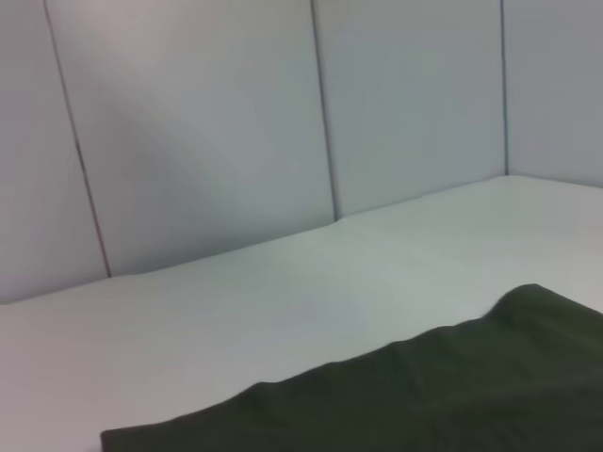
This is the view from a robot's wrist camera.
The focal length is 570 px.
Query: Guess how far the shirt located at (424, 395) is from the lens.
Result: Roughly 0.471 m from the viewpoint.
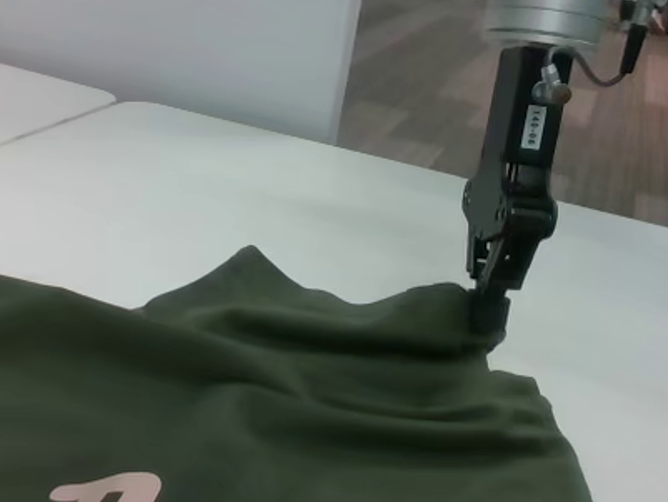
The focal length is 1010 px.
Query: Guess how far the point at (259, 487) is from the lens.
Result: Roughly 0.402 m from the viewpoint.
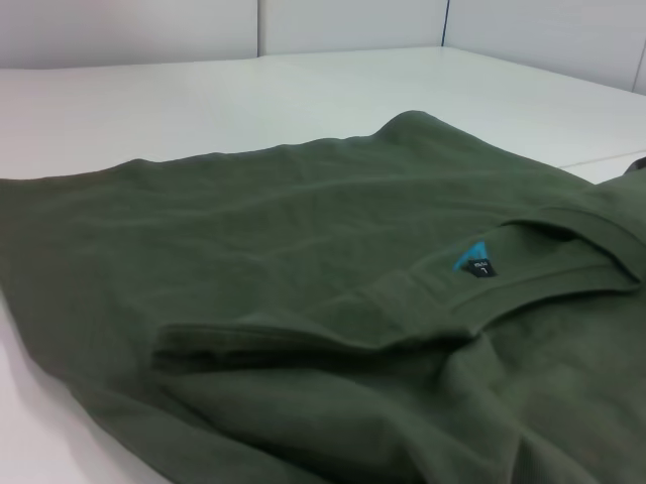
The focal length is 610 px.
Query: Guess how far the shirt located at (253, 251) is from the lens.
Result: Roughly 0.400 m from the viewpoint.
